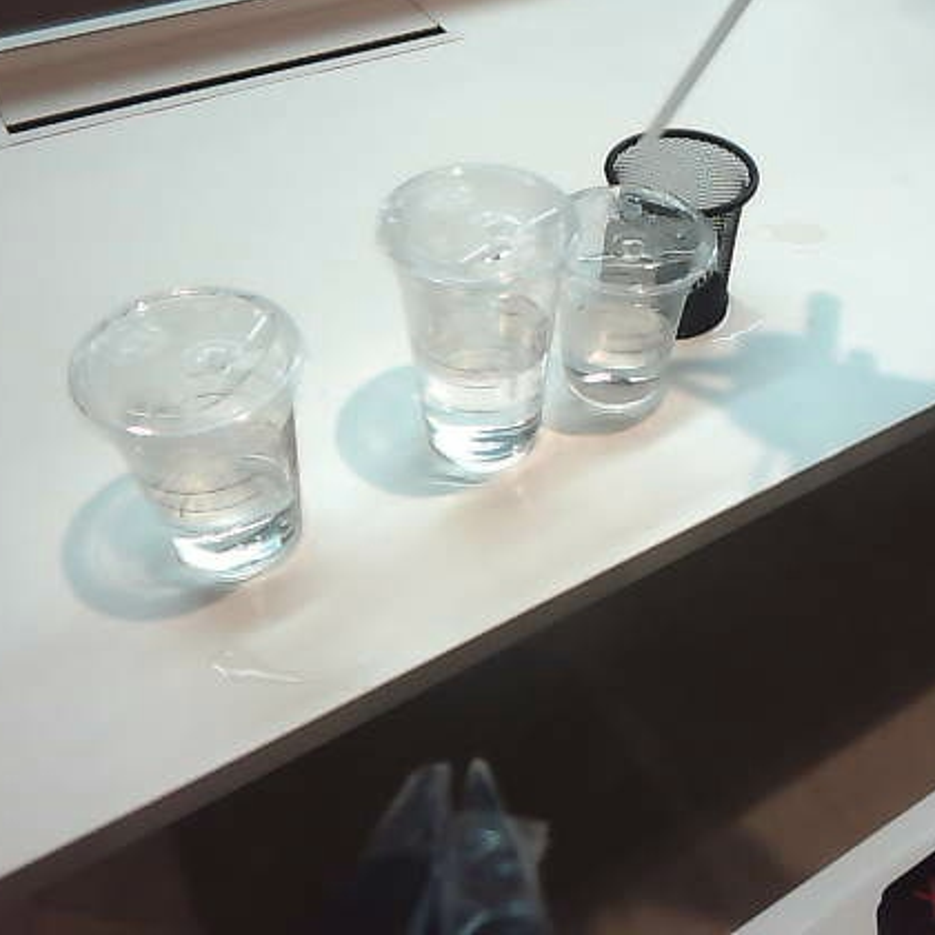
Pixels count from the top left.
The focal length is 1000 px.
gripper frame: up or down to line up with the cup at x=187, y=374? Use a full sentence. For pointing at the cup at x=187, y=374, the required vertical shift in the gripper's frame is down.
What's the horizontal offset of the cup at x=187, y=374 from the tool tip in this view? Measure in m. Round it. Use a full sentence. In the left-right direction, the cup at x=187, y=374 is displaced from the claw by 0.15 m to the left.
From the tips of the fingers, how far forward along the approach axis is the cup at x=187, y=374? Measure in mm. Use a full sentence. The gripper's remaining advance to be level with the cup at x=187, y=374 is 321 mm.
